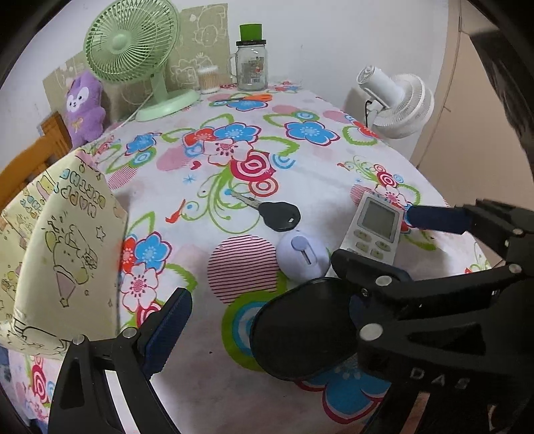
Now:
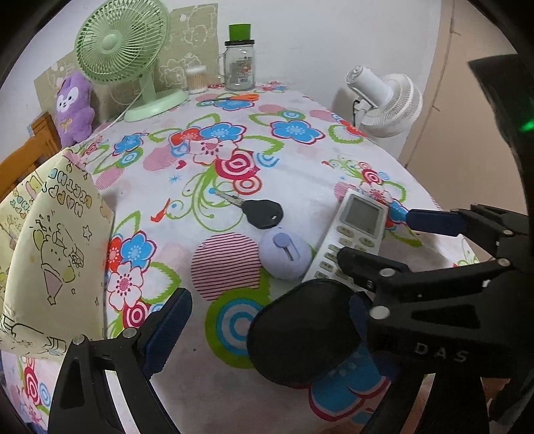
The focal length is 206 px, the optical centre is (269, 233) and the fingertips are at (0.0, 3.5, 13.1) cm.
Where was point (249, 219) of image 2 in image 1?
[266, 222]
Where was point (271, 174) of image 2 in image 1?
[287, 176]
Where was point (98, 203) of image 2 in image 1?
[112, 203]
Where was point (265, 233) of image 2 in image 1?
[283, 236]
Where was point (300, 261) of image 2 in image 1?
[318, 264]
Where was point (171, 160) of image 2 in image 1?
[185, 160]
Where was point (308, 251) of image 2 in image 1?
[325, 255]
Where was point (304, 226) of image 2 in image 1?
[321, 230]
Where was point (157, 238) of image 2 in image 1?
[172, 239]
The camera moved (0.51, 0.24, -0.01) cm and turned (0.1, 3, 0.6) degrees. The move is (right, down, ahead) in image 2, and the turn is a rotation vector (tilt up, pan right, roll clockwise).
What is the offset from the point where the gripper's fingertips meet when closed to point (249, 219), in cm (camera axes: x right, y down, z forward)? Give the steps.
Match in image 1: (266, 222)
Lens distortion: small
With the camera's turn undone = (266, 222) rotated by (-0.1, -3, -0.6) degrees = (255, 222)
Parallax in x = 255 − 249 = 6 px, too small to triangulate
Depth ≈ 17.5 cm
Right of the camera = (x − centre x) × depth / focal length = (249 − 269) × 17.5 / 206 = -1.7 cm
Down from the camera = (y − centre y) × depth / focal length = (219 − 233) × 17.5 / 206 = -1.2 cm
From the fingertips = (right, down, depth) − fingertips = (-1.7, -1.2, 17.5) − (0.0, 3.5, 13.1) = (-1.7, -4.7, 4.4) cm
Would closing now pinch that exact spot? no
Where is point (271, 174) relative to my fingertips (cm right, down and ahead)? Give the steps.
Match in image 1: (287, 176)
Lens distortion: small
With the camera's turn undone = (287, 176) rotated by (-0.1, -3, -0.6) degrees = (276, 176)
Parallax in x = 276 − 271 = 5 px, too small to triangulate
Depth ≈ 21.5 cm
Right of the camera = (x − centre x) × depth / focal length = (271 − 269) × 21.5 / 206 = 0.2 cm
Down from the camera = (y − centre y) × depth / focal length = (174 − 233) × 21.5 / 206 = -6.2 cm
From the fingertips = (right, down, depth) − fingertips = (0.2, -6.2, 21.5) − (0.0, 3.5, 13.1) = (0.2, -9.7, 8.4) cm
Would closing now pinch that exact spot? no
